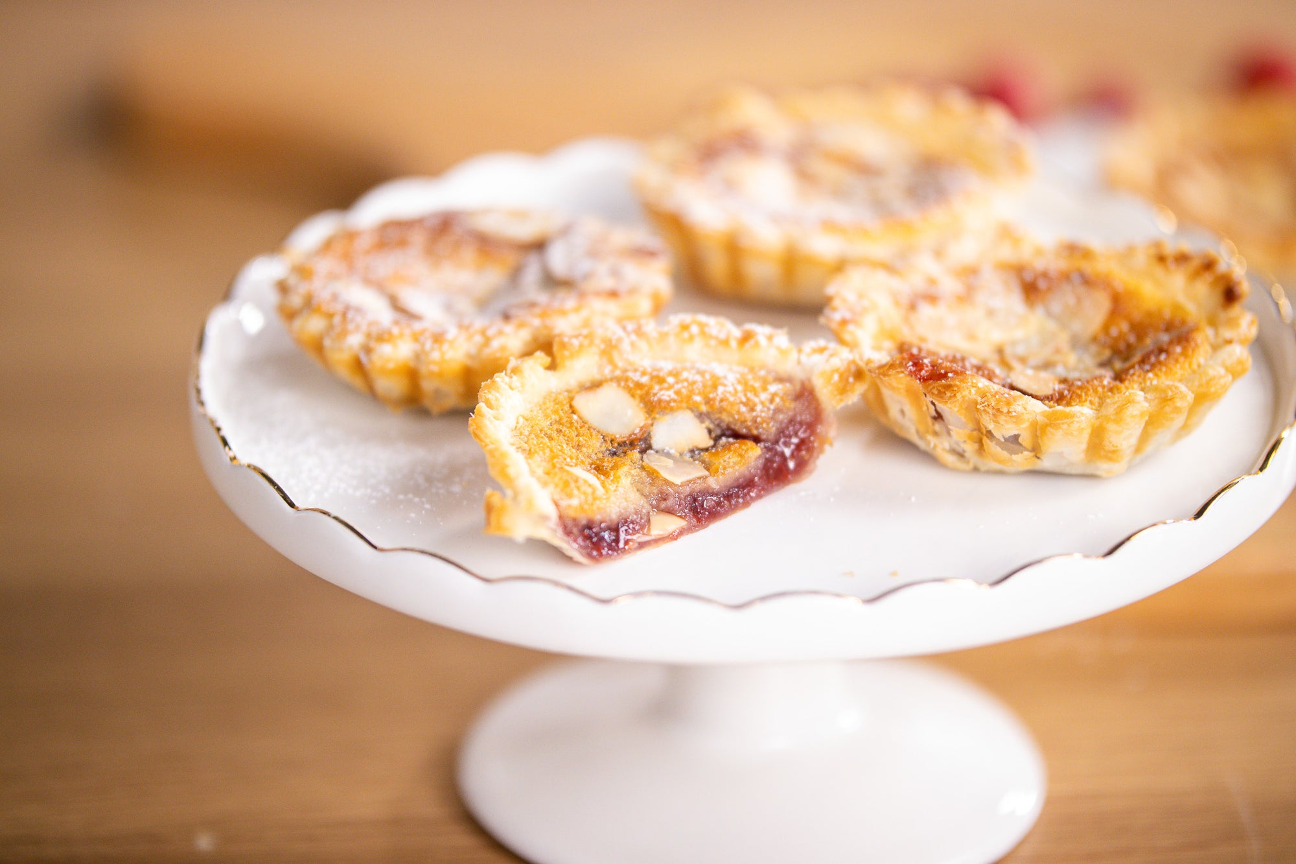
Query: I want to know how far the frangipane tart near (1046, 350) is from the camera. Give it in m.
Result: 0.361 metres.
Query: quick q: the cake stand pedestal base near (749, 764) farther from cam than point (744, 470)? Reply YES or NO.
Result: YES.
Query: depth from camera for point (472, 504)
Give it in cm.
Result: 33.2 centimetres.
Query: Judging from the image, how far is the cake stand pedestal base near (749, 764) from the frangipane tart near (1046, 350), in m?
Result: 0.111 metres.
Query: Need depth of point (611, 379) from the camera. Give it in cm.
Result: 34.4 centimetres.
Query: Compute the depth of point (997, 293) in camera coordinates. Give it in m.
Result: 0.373 metres.
